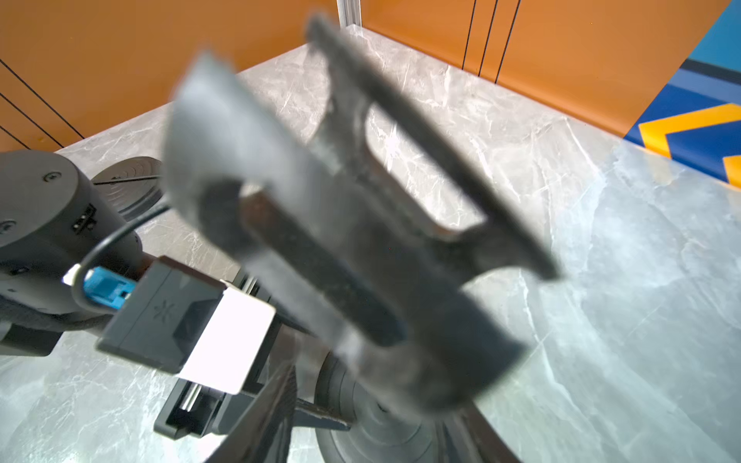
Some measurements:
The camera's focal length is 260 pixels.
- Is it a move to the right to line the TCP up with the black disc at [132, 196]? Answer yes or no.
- no
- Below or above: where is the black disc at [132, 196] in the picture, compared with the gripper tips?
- above
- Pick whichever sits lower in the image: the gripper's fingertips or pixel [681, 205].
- the gripper's fingertips
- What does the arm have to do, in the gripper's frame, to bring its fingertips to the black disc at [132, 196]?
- left by 0.298 m, down by 0.030 m, forward by 0.249 m
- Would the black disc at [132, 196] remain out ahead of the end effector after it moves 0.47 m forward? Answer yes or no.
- no
